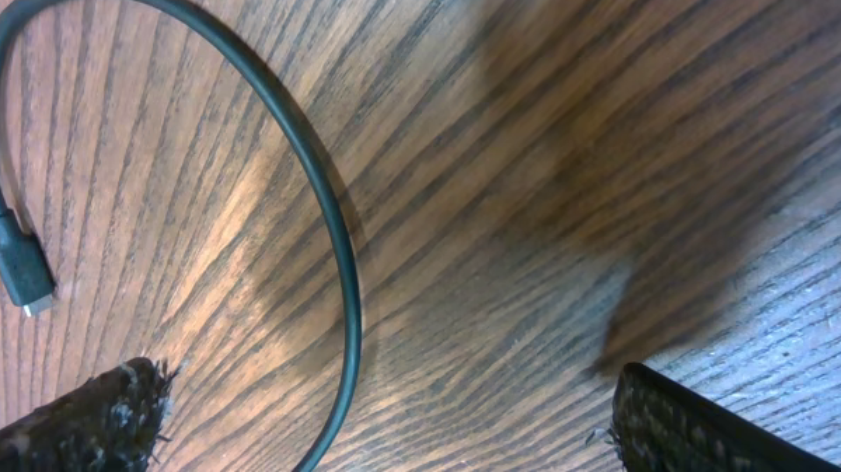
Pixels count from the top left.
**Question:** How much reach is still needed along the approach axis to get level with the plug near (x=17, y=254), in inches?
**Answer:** 2.4

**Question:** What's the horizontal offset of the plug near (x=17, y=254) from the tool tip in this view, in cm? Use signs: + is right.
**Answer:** -12.7

